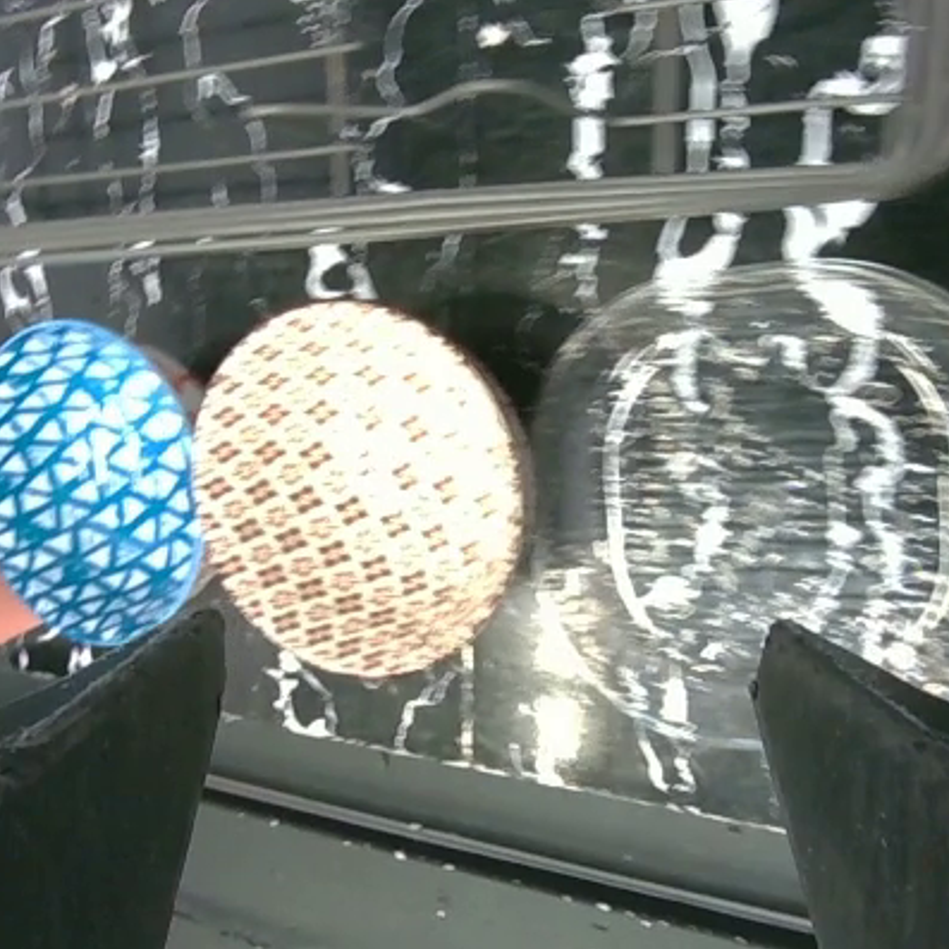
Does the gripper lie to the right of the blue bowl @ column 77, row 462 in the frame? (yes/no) yes
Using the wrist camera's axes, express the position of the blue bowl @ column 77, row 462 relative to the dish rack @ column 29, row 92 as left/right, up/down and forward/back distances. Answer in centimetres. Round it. 4 centimeters right; 16 centimeters down; 5 centimeters back
